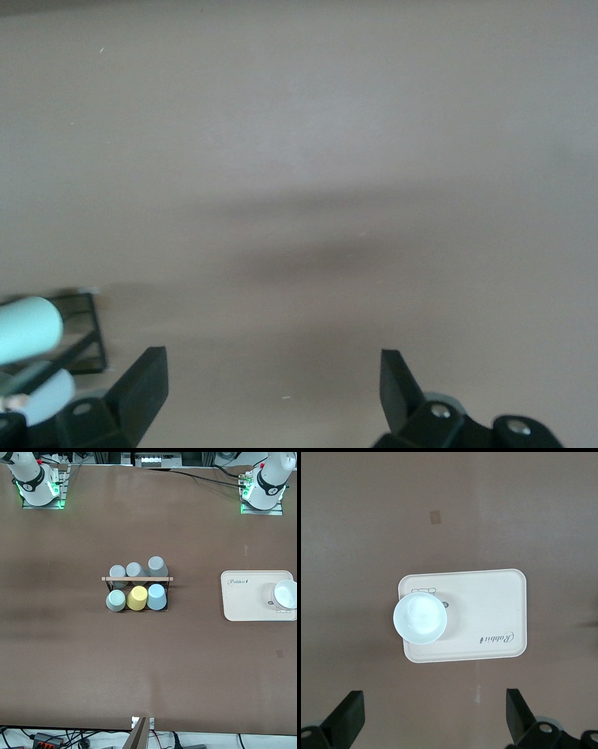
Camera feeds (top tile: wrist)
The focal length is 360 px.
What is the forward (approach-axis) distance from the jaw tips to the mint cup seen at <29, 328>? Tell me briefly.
Roughly 27.0 centimeters.

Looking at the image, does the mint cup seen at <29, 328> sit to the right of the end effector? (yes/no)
No.

